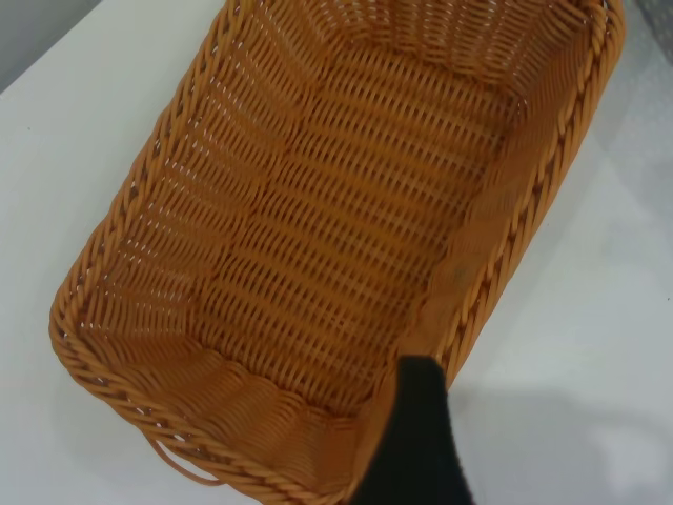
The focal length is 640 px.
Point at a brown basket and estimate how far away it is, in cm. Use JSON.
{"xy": [328, 209], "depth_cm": 40.6}
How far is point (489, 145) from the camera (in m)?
0.394
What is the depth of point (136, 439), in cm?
41.2
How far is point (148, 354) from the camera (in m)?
0.362
